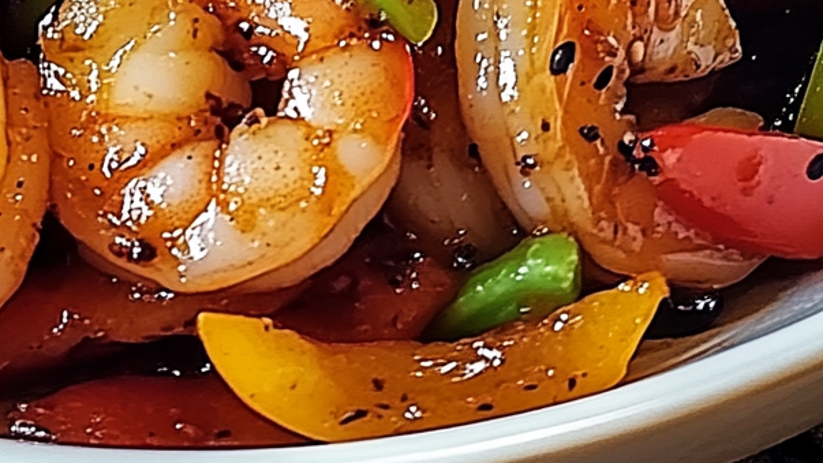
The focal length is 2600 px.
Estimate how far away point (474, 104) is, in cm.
28.9
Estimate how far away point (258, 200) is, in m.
0.27
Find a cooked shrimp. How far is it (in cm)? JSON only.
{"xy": [582, 56], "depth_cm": 28.6}
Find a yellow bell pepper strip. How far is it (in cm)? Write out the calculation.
Position in the image: (429, 366)
Opposite edges: (232, 388), (639, 342)
Size in pixels = √((639 - 232)² + (388 - 342)²) = 410 px
Physical size ≈ 4.3 cm
Distance = focal length · physical size / size in pixels = 2600 · 4.3 / 410 = 27.3 cm
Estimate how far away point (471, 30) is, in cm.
29.2
